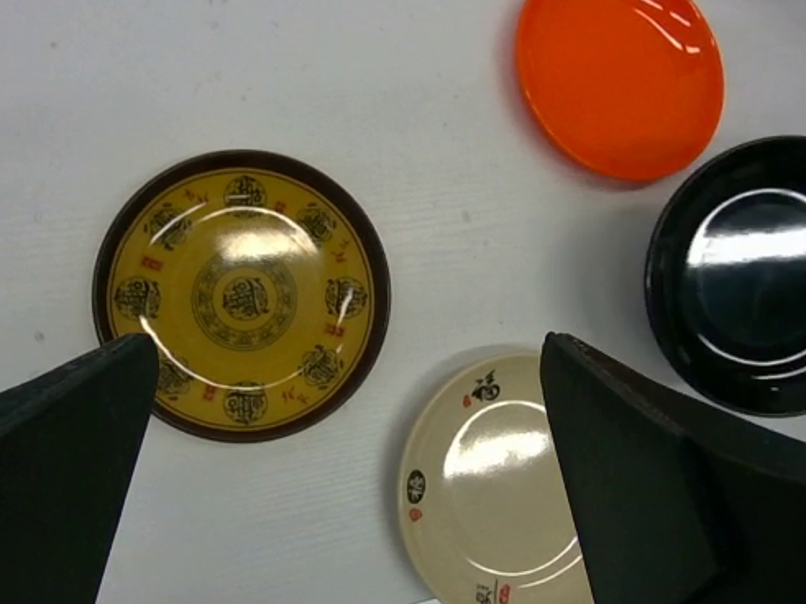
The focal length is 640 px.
Must the jaws be moved left so they line up with the cream plate at (x=491, y=489)?
[A] Yes
[B] No
Answer: [B] No
What's the sideways correction so the jaws line up with the brown-yellow patterned plate at (x=242, y=294)?
[A] right by 2.4 inches
[B] left by 2.4 inches
Answer: [B] left by 2.4 inches
Advance the TCP 6.6 inches along its approach direction: would it remain short of the brown-yellow patterned plate at (x=242, y=294)?
[A] Yes
[B] No
Answer: [B] No
Report the distance the cream plate at (x=491, y=489) lies ahead of the fingertips along the gripper's heading.
[A] 4.2 inches
[B] 2.0 inches
[C] 1.0 inches
Answer: [B] 2.0 inches
